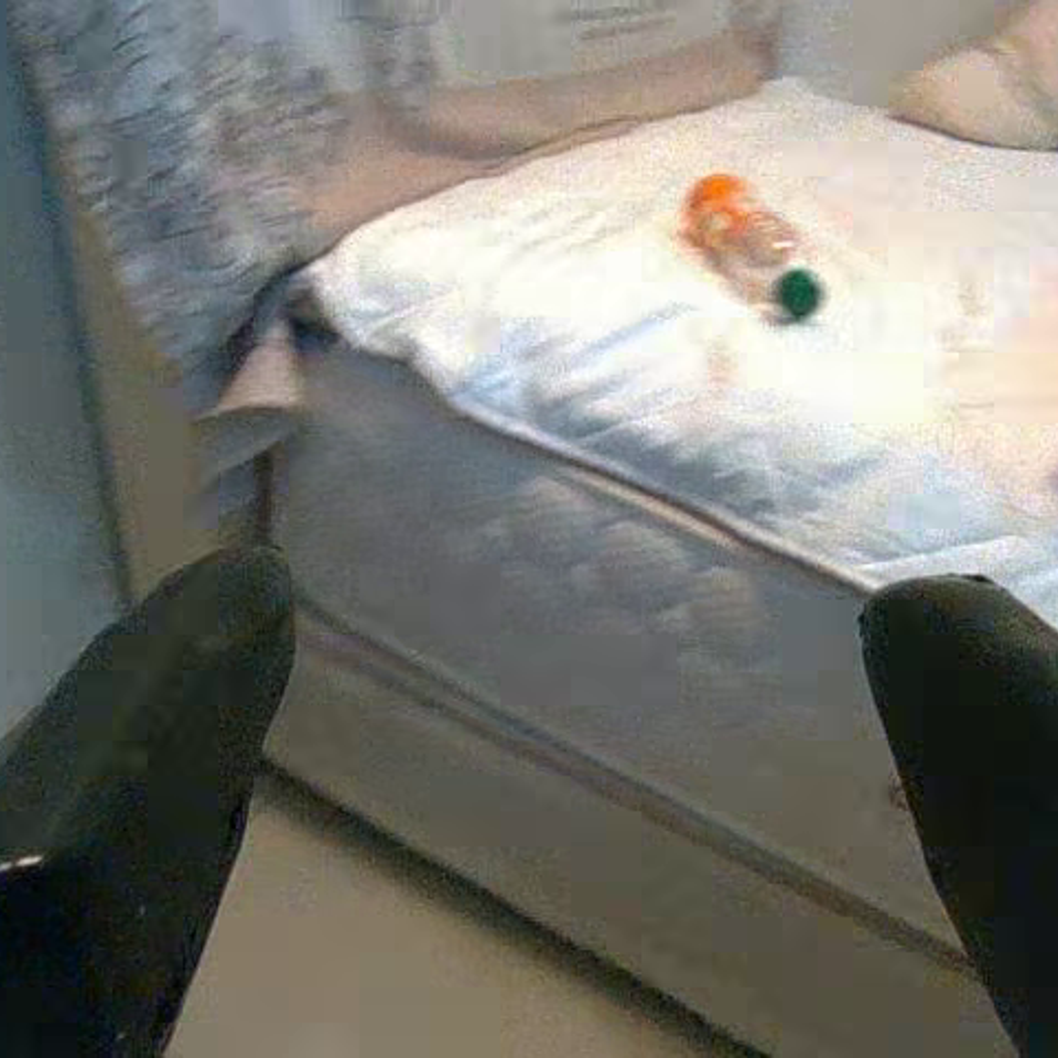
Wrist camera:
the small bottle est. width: 58 mm
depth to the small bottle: 659 mm
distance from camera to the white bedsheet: 549 mm
